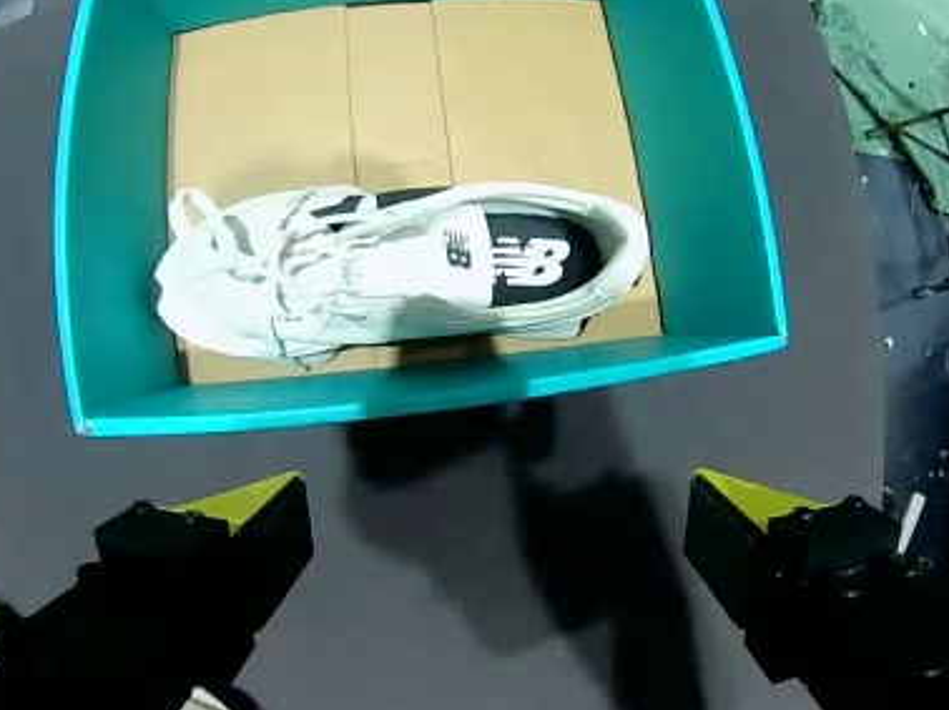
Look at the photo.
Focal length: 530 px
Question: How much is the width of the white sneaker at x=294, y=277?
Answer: 2.9 inches.

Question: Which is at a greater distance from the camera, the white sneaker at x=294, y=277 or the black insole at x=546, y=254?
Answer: The black insole.

